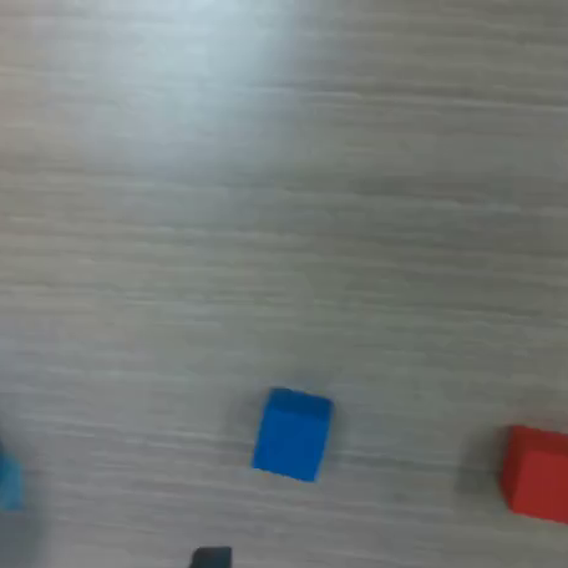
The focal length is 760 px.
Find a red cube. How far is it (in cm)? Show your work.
Pixel: (547, 472)
Endpoints: (537, 517), (555, 432)
Apparent size = √((555 − 537)² + (517 − 432)²) = 87 px
True size ≈ 3.4 cm
Depth = focal length × true size ÷ apparent size = 760 × 3.4 ÷ 87 = 29.7 cm
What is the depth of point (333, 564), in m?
0.319
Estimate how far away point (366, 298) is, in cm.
29.5
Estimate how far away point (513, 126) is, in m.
0.279
